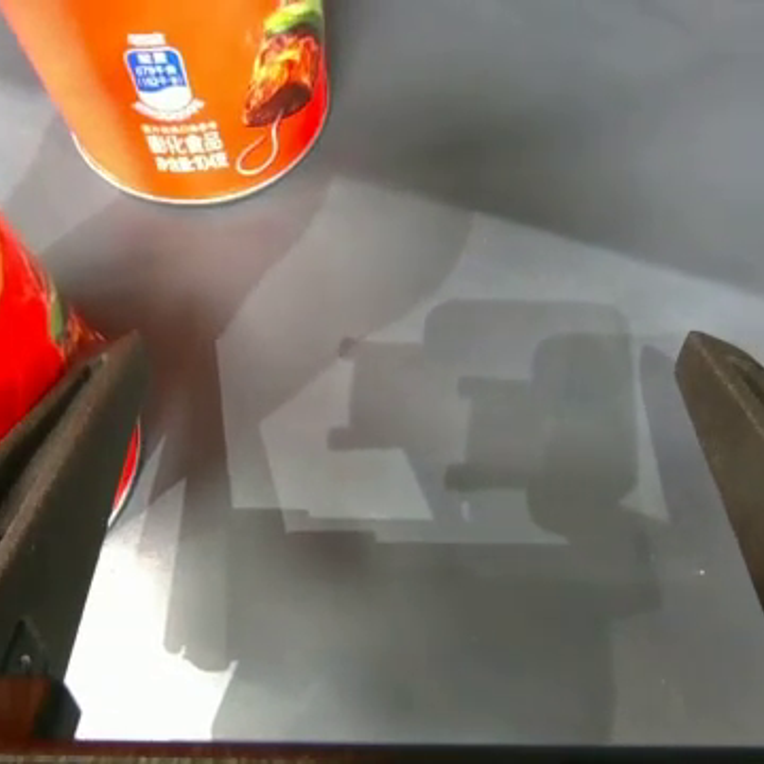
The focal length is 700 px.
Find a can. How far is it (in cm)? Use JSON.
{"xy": [183, 81], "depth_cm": 14.0}
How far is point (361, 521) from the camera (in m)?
0.145
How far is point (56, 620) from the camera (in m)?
0.088
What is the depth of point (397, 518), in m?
0.146
